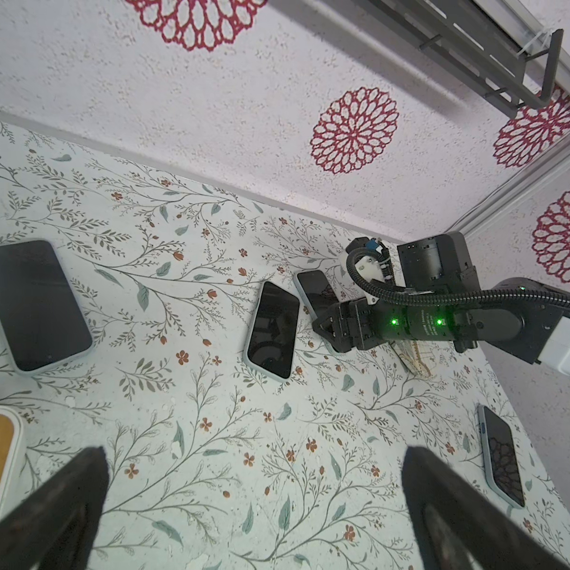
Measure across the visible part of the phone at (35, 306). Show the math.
True size ≈ 14.4 cm
Endpoints: (12, 243), (58, 364)
Apparent size = sqrt((58 - 12)^2 + (364 - 243)^2) = 129 px
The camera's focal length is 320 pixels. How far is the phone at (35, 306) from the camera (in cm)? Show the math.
Depth = focal length * true size / apparent size = 320 * 14.4 / 129 = 35.7 cm
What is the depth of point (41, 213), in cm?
40.5
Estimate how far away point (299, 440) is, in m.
0.402
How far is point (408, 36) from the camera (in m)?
0.406
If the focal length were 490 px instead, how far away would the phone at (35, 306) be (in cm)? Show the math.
Depth = focal length * true size / apparent size = 490 * 14.4 / 129 = 54.7 cm
